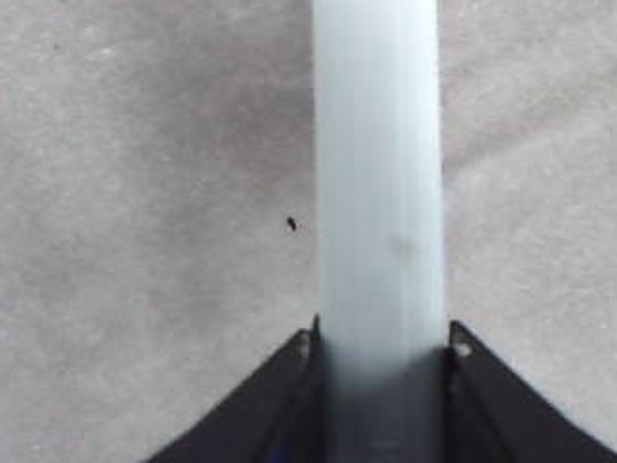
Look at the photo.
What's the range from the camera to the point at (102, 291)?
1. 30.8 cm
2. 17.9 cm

1

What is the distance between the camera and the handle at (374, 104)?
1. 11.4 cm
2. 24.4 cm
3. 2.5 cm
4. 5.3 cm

1

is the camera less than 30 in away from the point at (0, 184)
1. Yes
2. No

1

